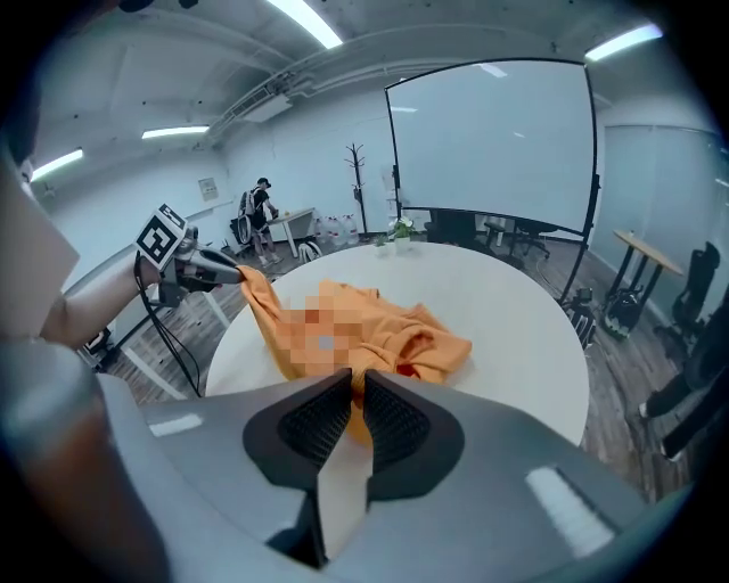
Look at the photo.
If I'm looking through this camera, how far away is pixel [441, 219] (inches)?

56.7 inches

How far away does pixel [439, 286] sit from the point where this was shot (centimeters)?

49.0 centimeters

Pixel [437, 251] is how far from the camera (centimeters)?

70.4 centimeters

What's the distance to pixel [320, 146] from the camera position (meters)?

2.618 meters

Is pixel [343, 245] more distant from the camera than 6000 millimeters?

no

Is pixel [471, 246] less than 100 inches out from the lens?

yes

